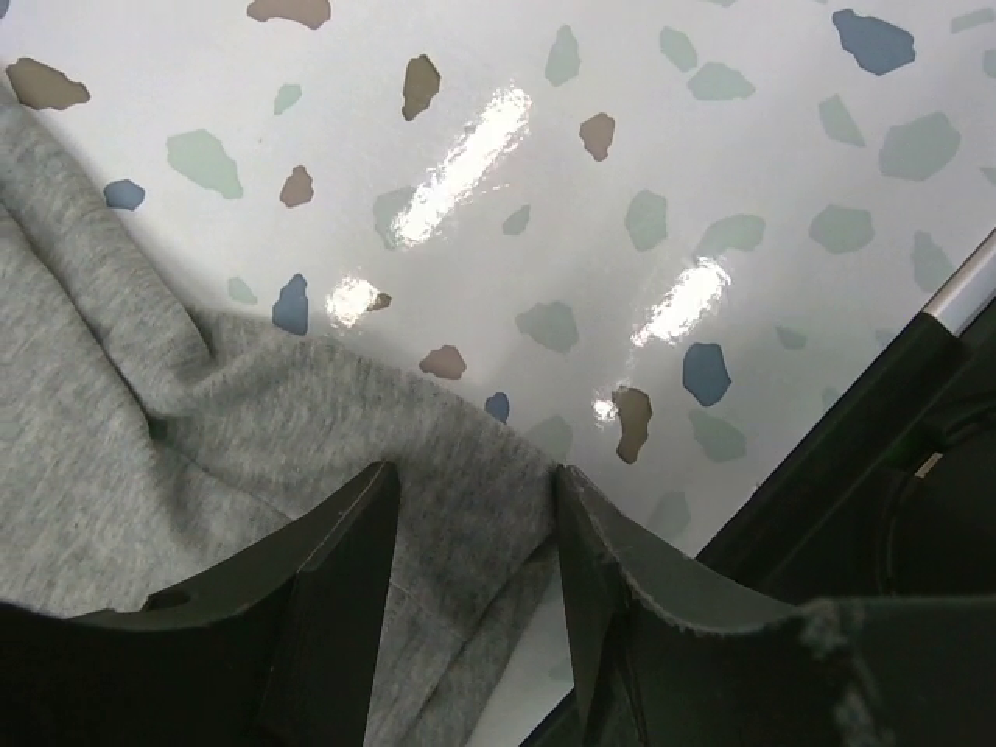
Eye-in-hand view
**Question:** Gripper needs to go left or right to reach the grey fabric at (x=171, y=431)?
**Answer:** left

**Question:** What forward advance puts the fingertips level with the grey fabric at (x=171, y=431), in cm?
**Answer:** around 0.5 centimetres

